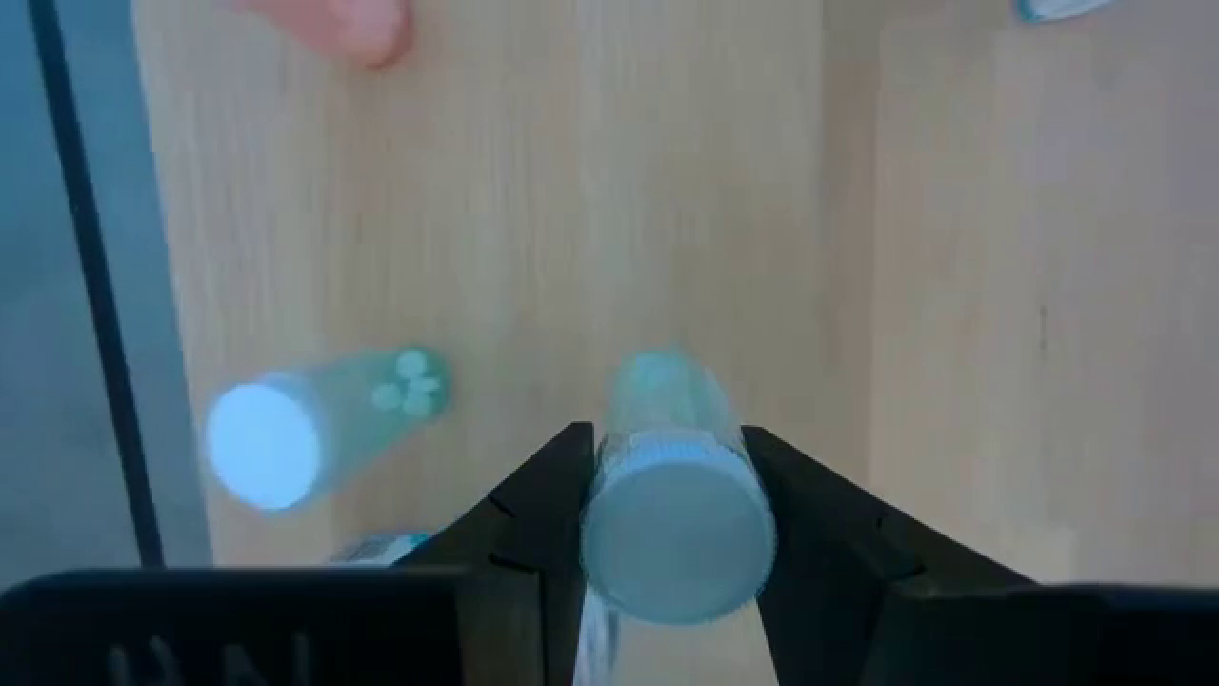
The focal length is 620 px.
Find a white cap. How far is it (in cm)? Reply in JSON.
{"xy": [671, 515], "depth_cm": 7.8}
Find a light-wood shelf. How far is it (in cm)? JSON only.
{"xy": [570, 191], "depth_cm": 16.3}
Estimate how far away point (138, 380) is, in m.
1.409
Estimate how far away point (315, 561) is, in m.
0.198
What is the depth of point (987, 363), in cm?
28.7
